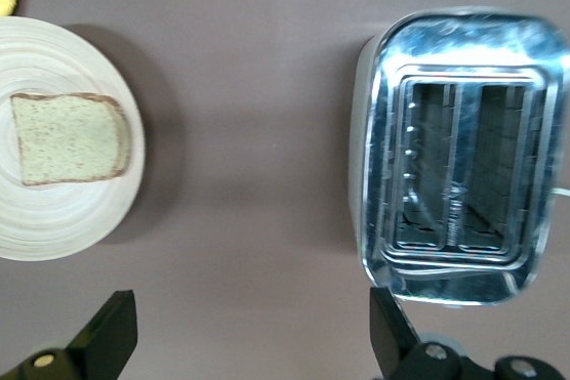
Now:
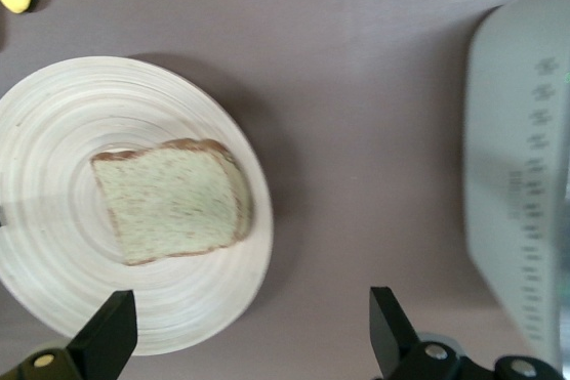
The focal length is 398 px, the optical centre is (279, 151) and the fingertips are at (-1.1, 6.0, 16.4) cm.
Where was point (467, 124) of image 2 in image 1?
[352, 111]
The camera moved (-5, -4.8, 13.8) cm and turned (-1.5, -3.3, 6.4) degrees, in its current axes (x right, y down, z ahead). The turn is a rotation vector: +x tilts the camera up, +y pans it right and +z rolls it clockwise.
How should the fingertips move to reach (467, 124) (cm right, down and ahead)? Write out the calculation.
Same point in image 1: (352, 111)
Lens distortion: small
Without the rotation = (352, 111) rotated by (1.5, 3.3, -6.4) degrees = (371, 91)
Disparity in x = 371 - 467 = -96 px
Pixels from centre = 371 - 279 = 92 px
Depth = (focal length * move right - pixels from centre * move ahead) / disparity = (398 * (-5) - 92 * 13.8) / (-96) = (-1990 - 1269.6) / (-96) = -3259.6 / (-96) = 34.0 cm
Right of the camera = (x - centre x) * depth / focal length = (467 - 279) * 34.0 / 398 = 16.1 cm
Down from the camera = (y - centre y) * depth / focal length = (124 - 151) * 34.0 / 398 = -2.3 cm
Offset = (right, down, depth) - fingertips = (16.1, -2.3, 34.0) - (-1.1, 6.0, 16.4) = (17.2, -8.3, 17.6) cm
Between the fingers? no
